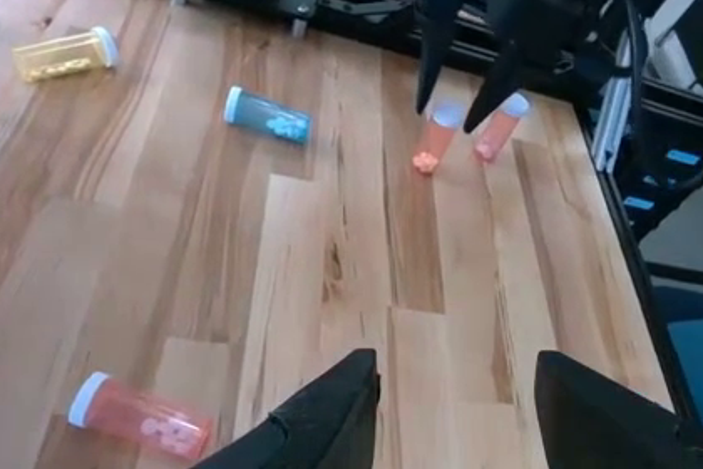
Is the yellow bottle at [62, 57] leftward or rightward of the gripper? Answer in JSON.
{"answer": "left"}
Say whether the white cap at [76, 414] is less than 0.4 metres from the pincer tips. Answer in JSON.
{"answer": true}
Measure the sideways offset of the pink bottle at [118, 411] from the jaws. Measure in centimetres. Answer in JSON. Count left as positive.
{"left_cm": 15.9}
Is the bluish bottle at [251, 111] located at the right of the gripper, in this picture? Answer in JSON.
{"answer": false}
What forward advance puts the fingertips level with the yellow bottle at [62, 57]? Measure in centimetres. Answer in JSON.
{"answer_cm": 31.5}
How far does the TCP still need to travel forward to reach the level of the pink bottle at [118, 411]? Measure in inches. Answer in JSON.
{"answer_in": 5.2}
